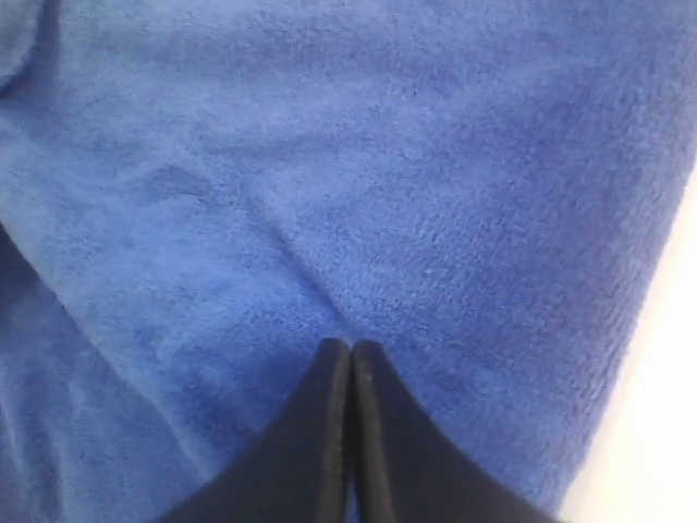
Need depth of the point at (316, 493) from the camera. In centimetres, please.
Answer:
approximately 6 centimetres
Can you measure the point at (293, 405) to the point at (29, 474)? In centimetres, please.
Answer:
approximately 11 centimetres
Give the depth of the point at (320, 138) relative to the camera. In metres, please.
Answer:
approximately 0.14 metres
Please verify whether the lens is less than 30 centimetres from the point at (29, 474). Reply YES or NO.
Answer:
YES
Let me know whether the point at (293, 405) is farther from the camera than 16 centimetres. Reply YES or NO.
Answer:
NO
